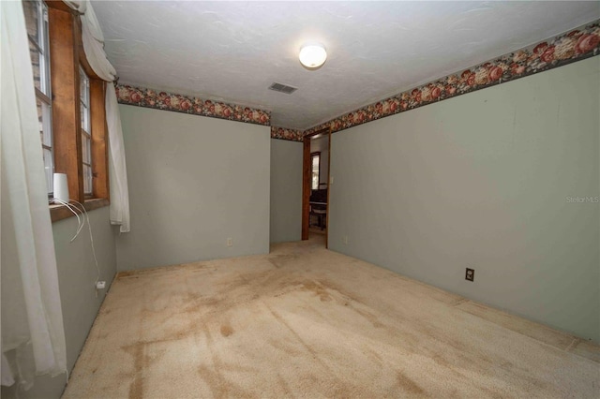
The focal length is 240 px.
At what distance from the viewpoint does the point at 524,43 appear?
74.9 inches

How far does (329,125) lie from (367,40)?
215 cm

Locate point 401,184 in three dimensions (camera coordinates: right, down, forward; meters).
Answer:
(1.25, -0.18, 2.92)

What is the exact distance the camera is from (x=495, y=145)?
2.10 m

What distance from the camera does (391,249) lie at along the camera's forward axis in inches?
120

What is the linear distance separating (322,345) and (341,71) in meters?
2.44

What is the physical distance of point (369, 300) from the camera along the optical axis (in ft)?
7.29

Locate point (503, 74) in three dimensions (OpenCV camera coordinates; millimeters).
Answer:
(1754, -1076, 2047)

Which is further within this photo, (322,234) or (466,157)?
(322,234)

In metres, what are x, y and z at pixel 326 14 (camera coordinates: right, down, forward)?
(0.18, -1.27, 1.63)

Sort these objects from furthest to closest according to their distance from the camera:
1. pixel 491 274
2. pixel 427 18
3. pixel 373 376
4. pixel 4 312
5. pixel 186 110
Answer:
pixel 186 110, pixel 491 274, pixel 427 18, pixel 373 376, pixel 4 312

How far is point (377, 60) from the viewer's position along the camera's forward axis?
2.22m

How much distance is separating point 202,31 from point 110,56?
1085 millimetres

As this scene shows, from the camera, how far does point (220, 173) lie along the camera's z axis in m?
3.38

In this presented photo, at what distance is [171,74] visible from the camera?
2.56 m

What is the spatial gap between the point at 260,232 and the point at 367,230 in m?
1.63

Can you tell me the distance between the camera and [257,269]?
3.02 meters

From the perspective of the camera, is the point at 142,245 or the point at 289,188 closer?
the point at 142,245

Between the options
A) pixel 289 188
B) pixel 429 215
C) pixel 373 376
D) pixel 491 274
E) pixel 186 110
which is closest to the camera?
pixel 373 376

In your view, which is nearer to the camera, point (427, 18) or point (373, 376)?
point (373, 376)

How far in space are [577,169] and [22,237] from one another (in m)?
3.02

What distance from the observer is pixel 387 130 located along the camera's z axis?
3.07 metres

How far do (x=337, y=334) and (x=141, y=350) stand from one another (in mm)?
1262
